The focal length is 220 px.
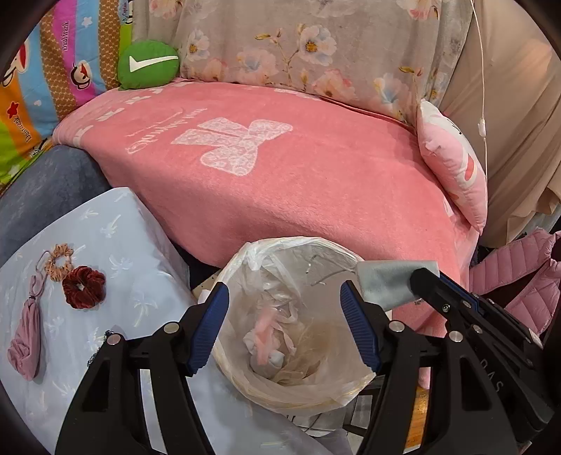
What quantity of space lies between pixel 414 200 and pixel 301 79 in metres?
0.677

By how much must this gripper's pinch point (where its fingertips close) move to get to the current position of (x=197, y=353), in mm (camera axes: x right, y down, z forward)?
(-35, 15, -60)

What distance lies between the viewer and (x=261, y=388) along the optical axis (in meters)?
0.194

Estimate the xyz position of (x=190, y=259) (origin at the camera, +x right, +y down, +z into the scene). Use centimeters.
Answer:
(-24.5, 7.9, 51.6)

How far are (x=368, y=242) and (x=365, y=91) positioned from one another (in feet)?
2.237

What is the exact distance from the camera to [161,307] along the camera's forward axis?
23.3cm

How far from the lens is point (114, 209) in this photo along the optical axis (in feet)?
1.040

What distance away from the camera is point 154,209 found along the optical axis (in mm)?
445

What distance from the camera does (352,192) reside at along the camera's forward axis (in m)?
0.387

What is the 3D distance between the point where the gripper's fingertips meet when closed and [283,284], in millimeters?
267

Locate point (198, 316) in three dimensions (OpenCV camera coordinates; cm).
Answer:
(-3.9, 3.9, 8.6)

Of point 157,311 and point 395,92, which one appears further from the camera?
point 395,92

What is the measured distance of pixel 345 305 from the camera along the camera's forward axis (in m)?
0.109

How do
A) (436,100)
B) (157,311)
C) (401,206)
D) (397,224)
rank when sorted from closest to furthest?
(157,311), (397,224), (401,206), (436,100)

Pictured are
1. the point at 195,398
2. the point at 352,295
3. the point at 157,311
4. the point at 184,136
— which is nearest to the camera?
the point at 352,295

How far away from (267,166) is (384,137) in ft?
1.453

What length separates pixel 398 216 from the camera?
0.364 m

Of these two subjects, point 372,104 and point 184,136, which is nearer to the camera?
point 184,136

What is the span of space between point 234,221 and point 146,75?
1.011m

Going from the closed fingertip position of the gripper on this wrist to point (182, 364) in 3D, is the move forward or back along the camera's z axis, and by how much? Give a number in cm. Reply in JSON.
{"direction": "back", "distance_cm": 6.9}

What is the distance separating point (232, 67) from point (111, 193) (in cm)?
79.6

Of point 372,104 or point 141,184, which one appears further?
point 372,104

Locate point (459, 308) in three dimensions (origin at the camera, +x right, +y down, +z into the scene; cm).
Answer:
(9.9, 4.6, 8.7)

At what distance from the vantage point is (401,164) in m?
0.496

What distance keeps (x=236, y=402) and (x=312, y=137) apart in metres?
0.550

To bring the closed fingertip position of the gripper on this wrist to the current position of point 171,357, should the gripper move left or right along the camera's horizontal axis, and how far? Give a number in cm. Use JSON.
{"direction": "left", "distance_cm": 4.1}

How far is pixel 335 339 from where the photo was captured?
0.387 meters
